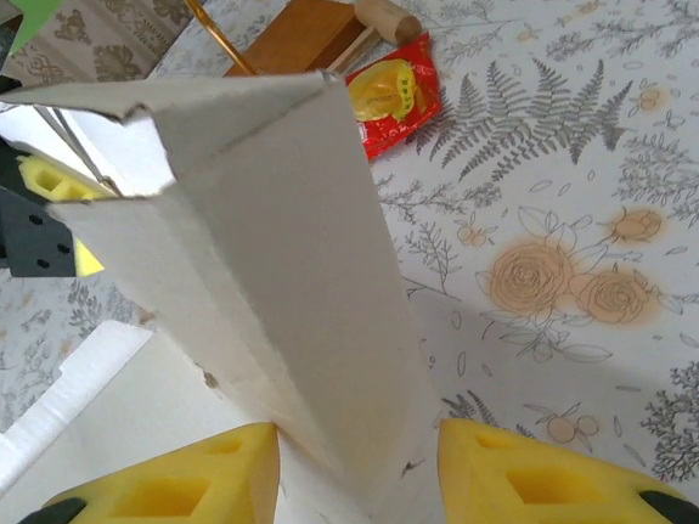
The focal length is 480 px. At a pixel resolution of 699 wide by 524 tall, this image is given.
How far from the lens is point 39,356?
18.29 inches

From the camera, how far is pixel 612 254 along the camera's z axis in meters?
0.232

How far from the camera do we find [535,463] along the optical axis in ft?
0.233

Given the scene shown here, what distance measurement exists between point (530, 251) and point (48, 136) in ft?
0.797

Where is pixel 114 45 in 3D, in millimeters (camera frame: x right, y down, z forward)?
(-349, -322, 702)

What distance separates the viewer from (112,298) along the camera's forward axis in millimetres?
445

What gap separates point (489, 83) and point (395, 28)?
3.87 inches

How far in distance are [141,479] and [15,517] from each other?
0.716ft

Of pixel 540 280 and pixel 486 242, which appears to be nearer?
pixel 540 280

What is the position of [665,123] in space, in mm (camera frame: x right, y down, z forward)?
(168, -74, 249)

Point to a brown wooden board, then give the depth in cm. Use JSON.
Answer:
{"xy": [306, 32], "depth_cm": 45.6}

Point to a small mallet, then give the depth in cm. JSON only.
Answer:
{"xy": [383, 17], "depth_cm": 38.7}

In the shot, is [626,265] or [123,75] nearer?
[626,265]

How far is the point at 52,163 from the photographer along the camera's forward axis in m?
0.218

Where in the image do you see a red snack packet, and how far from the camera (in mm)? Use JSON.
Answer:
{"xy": [392, 93], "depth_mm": 355}

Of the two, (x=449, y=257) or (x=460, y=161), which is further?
(x=460, y=161)

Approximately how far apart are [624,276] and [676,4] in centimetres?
18.2

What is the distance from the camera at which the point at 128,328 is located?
263 millimetres

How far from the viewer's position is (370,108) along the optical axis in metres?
0.353

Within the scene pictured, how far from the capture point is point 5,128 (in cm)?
21.1
